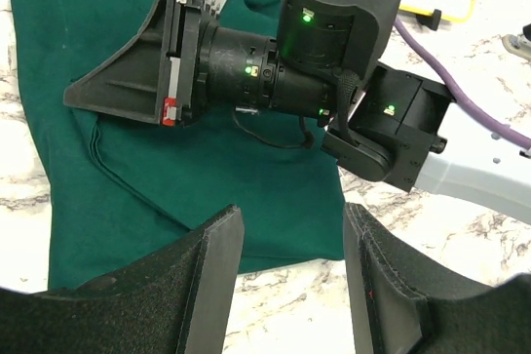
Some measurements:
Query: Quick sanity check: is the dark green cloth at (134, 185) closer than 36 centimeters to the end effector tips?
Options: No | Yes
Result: Yes
